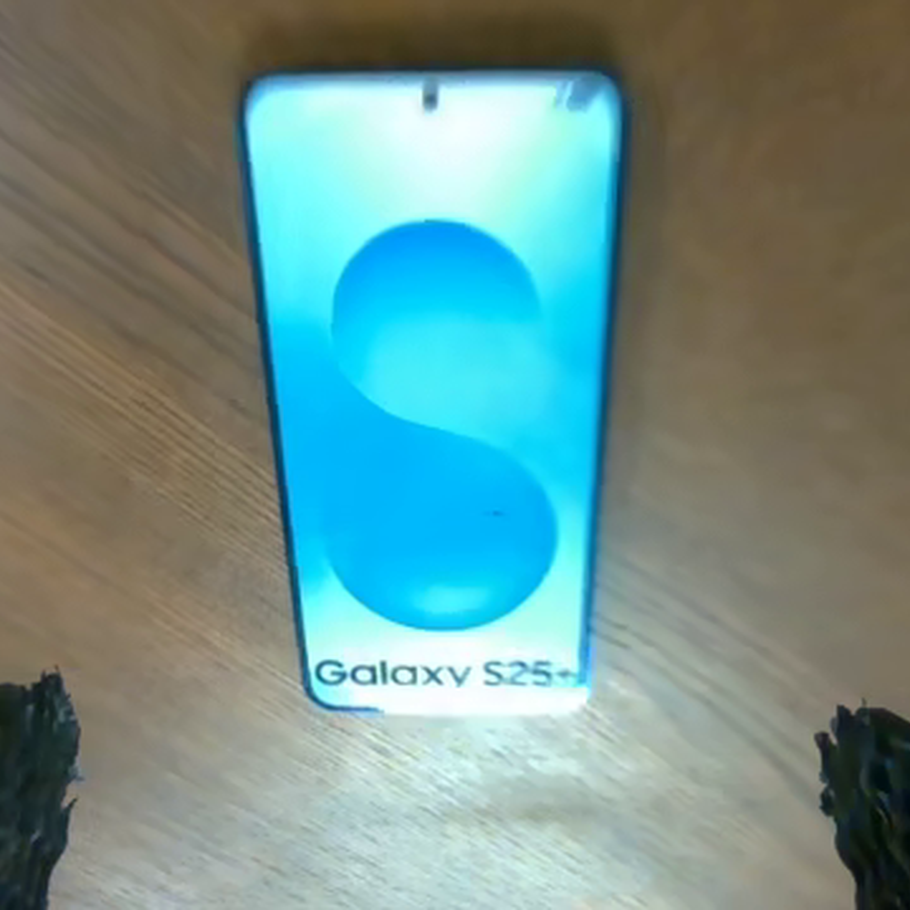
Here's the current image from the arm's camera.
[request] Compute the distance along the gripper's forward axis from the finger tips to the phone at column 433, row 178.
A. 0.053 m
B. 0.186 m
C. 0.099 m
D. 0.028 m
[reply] C
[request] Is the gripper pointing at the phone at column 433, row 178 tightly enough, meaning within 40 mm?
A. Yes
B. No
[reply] B
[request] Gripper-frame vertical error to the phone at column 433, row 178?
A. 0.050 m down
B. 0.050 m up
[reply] B
